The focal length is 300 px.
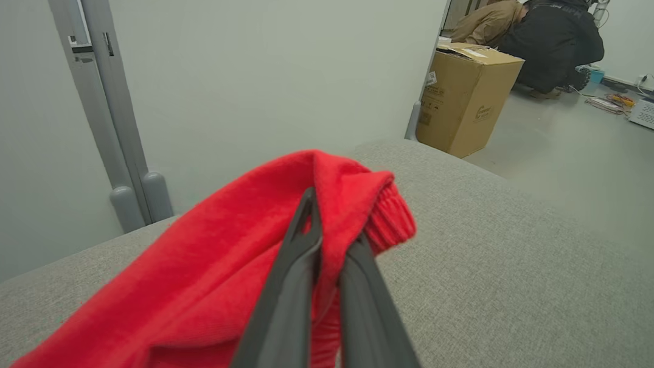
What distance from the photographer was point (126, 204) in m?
0.533

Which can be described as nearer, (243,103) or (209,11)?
(209,11)

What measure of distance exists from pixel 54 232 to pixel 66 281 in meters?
0.409

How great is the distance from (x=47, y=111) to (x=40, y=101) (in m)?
0.017

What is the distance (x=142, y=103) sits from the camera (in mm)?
536

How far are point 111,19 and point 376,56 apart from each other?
2.225 feet

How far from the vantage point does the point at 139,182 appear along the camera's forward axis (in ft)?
1.786

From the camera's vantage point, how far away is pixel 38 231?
0.494 metres

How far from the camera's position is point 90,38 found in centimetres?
42.4

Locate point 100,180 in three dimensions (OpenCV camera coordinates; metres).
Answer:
(-0.437, -0.006, 0.549)

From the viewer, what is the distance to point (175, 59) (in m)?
0.532

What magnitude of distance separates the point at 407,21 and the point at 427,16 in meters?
0.095

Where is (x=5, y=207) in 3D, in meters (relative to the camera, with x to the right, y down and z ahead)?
(-0.523, 0.039, 0.442)

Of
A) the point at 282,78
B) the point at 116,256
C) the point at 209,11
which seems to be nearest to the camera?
the point at 116,256

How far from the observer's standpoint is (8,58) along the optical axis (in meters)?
0.359

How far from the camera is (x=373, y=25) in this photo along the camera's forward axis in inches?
32.76

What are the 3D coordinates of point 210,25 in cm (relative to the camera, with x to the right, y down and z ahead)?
(-21.7, -29.6, 54.0)

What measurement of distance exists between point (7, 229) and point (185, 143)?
1.068 feet

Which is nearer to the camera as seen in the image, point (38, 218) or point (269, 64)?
point (38, 218)

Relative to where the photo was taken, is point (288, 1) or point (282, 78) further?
point (282, 78)

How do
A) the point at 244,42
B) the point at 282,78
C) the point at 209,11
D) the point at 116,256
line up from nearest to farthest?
1. the point at 116,256
2. the point at 209,11
3. the point at 244,42
4. the point at 282,78

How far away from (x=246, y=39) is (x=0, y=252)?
580 mm

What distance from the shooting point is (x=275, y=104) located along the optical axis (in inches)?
28.98
